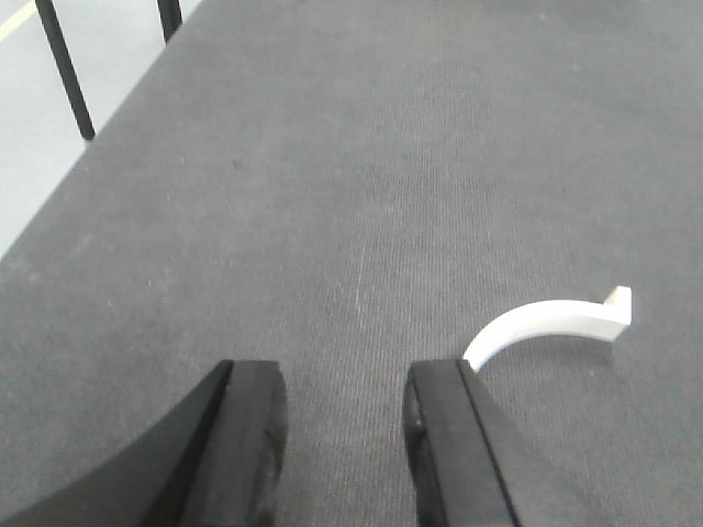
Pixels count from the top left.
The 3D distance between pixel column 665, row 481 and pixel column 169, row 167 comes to 0.38 meters.
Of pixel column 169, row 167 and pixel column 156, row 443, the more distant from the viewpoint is pixel column 169, row 167.
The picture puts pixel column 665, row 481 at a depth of 0.28 meters.
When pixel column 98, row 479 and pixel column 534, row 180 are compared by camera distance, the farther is pixel column 534, row 180.
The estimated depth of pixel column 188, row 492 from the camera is 0.07 meters.
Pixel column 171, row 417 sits 0.09 meters from the camera.
